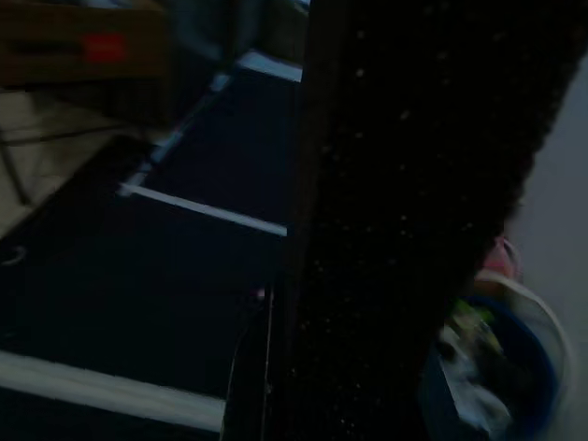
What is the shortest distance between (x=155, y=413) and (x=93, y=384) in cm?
15.0

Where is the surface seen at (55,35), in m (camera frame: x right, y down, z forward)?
(-0.546, -0.425, 0.868)

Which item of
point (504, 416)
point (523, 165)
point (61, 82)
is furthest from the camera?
point (61, 82)

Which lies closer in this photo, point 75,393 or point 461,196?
point 461,196

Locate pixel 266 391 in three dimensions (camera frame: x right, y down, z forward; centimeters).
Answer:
(-0.5, 2.9, 6.6)

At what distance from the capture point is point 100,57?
0.951 meters

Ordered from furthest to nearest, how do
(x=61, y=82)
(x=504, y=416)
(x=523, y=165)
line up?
(x=61, y=82), (x=504, y=416), (x=523, y=165)

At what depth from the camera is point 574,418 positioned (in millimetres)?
643

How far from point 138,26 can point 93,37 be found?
0.111 m

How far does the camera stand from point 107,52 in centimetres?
95.3

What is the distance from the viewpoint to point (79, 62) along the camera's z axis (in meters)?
0.929

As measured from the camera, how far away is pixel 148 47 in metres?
1.005

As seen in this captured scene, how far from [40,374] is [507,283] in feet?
3.173

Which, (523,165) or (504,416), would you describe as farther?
(504,416)

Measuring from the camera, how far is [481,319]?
754 mm

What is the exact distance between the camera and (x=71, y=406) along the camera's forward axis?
2.526 feet

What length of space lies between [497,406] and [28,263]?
1099mm

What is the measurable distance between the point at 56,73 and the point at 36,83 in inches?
2.01

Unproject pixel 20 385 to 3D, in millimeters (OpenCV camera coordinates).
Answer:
(-557, 335, 781)

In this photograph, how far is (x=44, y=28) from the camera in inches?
33.44

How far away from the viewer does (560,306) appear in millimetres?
729

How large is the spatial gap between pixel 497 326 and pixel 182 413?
66.5 centimetres

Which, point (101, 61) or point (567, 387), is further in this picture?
point (101, 61)
